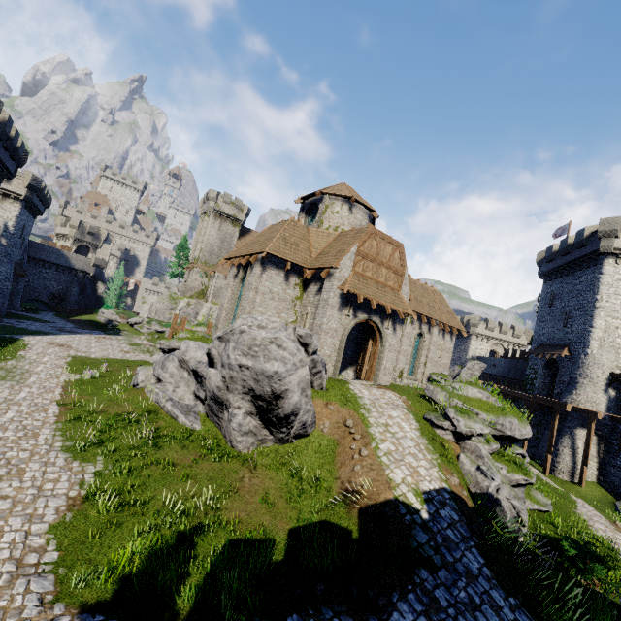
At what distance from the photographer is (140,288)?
7712 cm

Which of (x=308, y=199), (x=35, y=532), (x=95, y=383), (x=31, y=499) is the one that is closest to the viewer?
(x=35, y=532)

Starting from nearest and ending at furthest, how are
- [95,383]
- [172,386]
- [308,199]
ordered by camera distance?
[172,386], [95,383], [308,199]

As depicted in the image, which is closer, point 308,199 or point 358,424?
point 358,424

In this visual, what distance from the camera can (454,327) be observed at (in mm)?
28609

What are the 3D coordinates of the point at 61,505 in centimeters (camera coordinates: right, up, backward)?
(-676, -528, -843)

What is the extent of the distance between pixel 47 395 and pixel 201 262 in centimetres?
4369

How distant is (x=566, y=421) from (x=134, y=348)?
4218 centimetres

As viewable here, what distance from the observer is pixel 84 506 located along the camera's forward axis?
28.4ft

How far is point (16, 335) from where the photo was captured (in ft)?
90.7

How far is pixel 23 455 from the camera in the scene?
10.1 meters

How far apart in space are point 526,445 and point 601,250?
18914 mm

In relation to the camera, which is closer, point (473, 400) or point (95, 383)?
point (473, 400)

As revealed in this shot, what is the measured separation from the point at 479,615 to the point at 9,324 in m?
43.5

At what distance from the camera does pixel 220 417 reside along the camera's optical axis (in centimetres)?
1359

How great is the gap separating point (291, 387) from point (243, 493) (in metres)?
3.84

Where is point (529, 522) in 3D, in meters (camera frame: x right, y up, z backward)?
(9.79, -9.49, -13.90)

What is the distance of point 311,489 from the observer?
11.1m

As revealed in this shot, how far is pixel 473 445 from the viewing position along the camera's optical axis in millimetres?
13977

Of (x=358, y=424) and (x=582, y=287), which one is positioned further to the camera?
(x=582, y=287)

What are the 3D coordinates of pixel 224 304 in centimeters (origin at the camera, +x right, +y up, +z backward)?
(-589, 43, -2130)

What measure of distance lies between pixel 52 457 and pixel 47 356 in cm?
1578

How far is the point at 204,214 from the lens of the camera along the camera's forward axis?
60.2 metres
